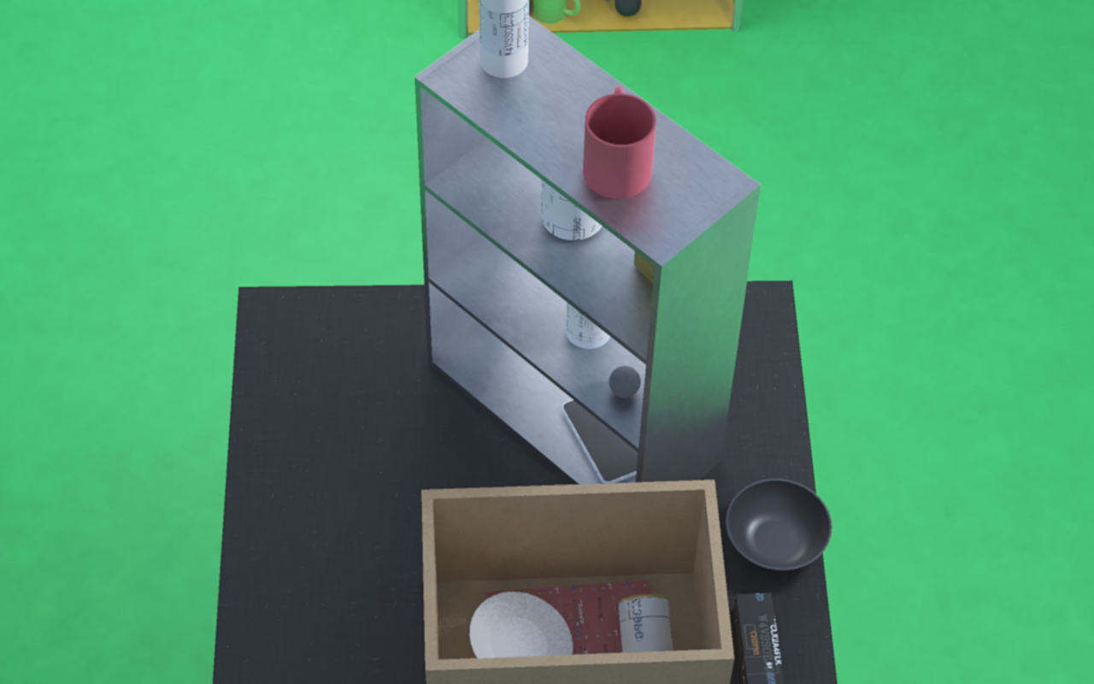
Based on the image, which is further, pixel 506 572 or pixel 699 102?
pixel 699 102

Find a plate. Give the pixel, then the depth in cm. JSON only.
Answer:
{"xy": [519, 627], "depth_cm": 302.8}

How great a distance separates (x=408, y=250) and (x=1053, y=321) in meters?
1.234

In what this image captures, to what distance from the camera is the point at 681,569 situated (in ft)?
10.228

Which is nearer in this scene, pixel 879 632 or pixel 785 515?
pixel 785 515

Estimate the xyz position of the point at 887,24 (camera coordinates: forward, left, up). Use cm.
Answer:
(474.9, -71.0, 66.2)

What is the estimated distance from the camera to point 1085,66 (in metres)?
4.689

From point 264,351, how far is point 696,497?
2.417 feet

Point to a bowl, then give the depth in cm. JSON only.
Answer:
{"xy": [779, 524], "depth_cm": 317.2}

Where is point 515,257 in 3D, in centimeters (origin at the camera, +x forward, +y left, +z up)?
(292.2, 4.0, 10.8)

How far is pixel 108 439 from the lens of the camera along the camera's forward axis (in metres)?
4.120

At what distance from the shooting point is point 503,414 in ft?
10.710

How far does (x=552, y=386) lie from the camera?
3.293 m

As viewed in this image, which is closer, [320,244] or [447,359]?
[447,359]

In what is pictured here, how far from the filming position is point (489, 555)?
10.037 ft

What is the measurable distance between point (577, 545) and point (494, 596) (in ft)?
0.427

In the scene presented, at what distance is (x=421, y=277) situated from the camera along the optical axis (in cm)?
434.5

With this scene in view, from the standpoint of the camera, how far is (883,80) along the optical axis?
4657 millimetres

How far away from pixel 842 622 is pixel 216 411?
1191mm
